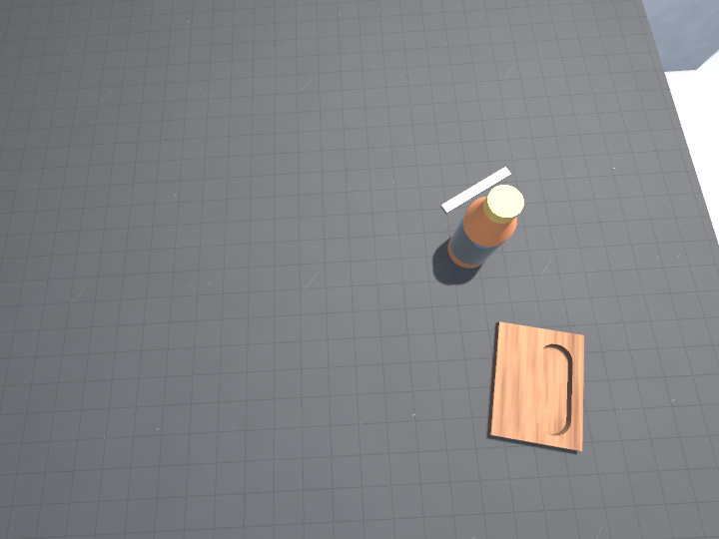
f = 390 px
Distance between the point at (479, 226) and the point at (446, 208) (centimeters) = 11.4
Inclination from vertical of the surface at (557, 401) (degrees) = 90
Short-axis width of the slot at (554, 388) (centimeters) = 3.4
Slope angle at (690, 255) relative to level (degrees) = 0
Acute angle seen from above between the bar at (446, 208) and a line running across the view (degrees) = 32
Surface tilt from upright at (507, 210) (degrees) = 90
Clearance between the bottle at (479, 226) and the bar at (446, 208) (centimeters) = 2.6
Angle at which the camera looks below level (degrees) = 75
